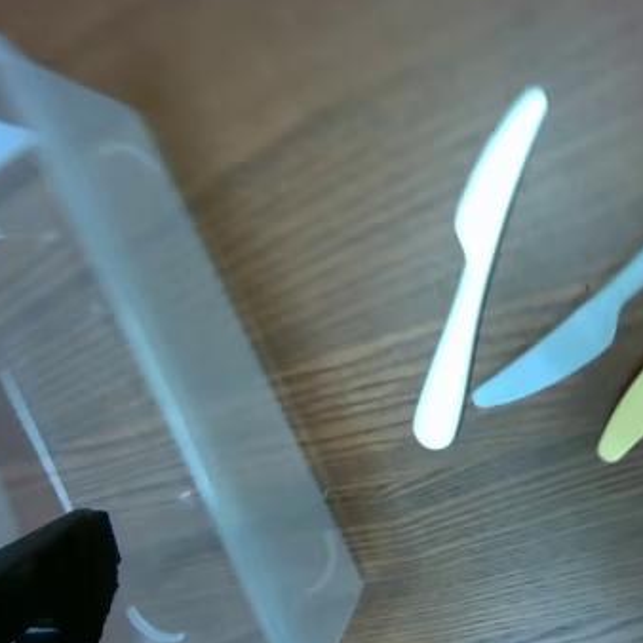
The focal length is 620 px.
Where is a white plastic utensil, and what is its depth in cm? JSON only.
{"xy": [486, 200], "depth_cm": 29.3}
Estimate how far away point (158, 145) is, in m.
0.34
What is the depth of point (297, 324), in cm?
32.6
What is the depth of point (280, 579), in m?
0.25
